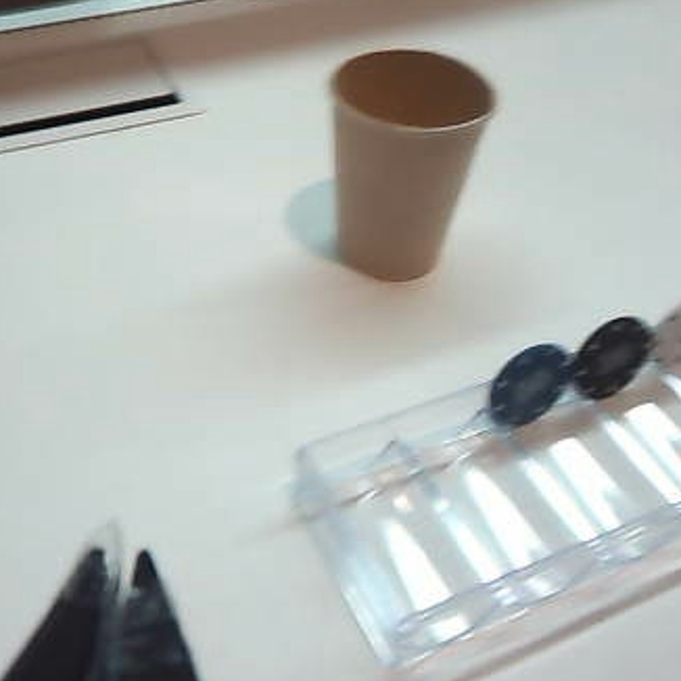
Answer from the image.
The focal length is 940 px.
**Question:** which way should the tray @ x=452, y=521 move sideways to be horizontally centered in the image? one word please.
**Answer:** left

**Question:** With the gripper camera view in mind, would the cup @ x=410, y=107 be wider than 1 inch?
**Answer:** yes

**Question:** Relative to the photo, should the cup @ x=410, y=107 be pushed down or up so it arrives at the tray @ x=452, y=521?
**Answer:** down

